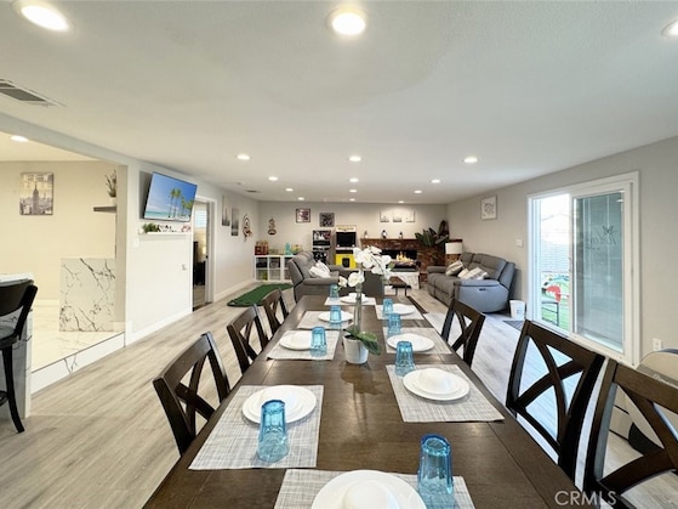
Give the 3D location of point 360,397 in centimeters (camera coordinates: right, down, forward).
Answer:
(8, 51, 113)

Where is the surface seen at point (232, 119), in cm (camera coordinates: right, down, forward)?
(-87, -111, 267)

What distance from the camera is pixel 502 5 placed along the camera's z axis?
4.09ft

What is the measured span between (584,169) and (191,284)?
6116 mm

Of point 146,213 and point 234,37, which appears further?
point 146,213

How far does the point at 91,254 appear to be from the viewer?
5.24 metres

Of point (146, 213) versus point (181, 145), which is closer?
point (181, 145)

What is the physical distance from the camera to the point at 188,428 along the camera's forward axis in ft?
3.50

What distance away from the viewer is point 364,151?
3542mm

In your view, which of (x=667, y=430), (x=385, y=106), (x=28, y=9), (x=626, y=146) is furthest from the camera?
(x=626, y=146)

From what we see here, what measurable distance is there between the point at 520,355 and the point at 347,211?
8.23 meters

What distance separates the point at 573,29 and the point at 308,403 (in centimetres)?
194

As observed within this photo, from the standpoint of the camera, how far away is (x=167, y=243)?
491cm

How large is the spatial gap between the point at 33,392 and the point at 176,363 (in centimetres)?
276

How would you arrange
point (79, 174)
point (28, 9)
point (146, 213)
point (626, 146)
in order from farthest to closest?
1. point (79, 174)
2. point (146, 213)
3. point (626, 146)
4. point (28, 9)

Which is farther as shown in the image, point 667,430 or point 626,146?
point 626,146

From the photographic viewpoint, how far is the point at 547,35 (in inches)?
55.7

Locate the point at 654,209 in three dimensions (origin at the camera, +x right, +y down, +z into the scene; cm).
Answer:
(318, -45, 297)

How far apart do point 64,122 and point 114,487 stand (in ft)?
9.31

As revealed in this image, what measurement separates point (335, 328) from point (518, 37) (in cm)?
180

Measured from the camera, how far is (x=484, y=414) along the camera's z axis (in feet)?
3.27

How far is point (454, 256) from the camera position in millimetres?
7957

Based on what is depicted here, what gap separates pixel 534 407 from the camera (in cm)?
239
